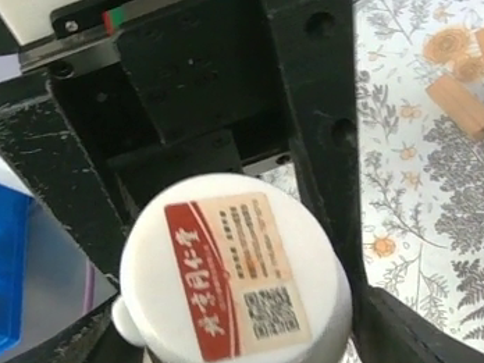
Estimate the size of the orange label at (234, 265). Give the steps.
Actual size ≈ 3.0 cm
Edges: (216, 198), (258, 352)
Size in pixels = √((258 − 216)² + (352 − 198)²) = 160 px
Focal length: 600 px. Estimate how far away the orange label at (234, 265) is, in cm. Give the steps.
Distance = focal length × actual size ÷ size in pixels = 600 × 3.0 ÷ 160 = 11.2 cm
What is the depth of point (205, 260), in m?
0.111
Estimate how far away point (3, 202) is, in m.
0.828
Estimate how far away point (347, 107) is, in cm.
16.7
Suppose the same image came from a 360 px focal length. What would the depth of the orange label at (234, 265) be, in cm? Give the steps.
Distance = focal length × actual size ÷ size in pixels = 360 × 3.0 ÷ 160 = 6.8 cm
